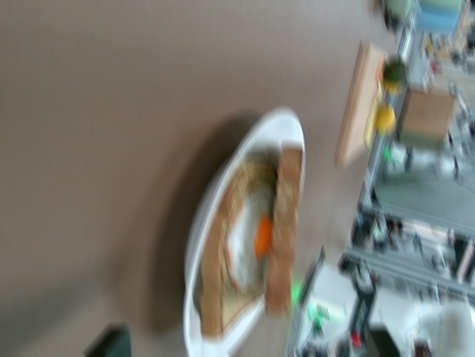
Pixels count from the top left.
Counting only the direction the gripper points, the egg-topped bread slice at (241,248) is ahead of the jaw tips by 145 mm.
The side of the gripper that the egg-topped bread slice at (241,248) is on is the left.
